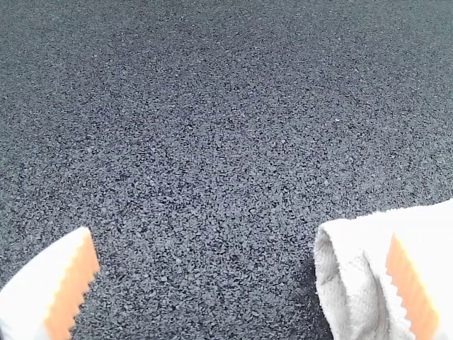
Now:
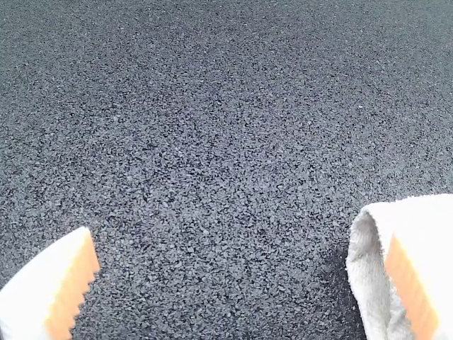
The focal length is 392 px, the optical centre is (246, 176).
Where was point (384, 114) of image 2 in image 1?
[363, 125]
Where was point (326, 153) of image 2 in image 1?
[300, 172]
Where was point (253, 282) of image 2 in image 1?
[226, 308]
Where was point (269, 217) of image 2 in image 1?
[241, 242]
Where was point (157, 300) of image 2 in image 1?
[134, 329]
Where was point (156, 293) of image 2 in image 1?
[133, 322]
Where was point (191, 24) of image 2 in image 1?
[163, 46]
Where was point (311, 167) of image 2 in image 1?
[284, 188]
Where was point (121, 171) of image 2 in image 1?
[95, 203]
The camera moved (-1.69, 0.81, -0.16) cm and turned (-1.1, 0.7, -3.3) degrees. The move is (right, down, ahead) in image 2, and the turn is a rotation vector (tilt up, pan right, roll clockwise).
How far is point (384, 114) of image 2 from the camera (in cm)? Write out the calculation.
Match in image 1: (363, 125)
Lens distortion: too large to triangulate
Estimated depth: about 23.3 cm
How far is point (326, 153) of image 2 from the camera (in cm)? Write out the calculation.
Match in image 1: (300, 172)
Lens distortion: small
With the camera's turn undone = (300, 172) rotated by (1.1, -0.7, 3.3) degrees = (296, 167)
Parallax in x = 296 - 326 = -30 px
Pixels from centre = 296 - 246 = 50 px
Depth = (focal length * move right - pixels from centre * move ahead) / parallax = (392 * (-1.69) - 50 * (-0.16)) / (-30) = (-662.48 - (-8)) / (-30) = -654.48 / (-30) = 21.8 cm
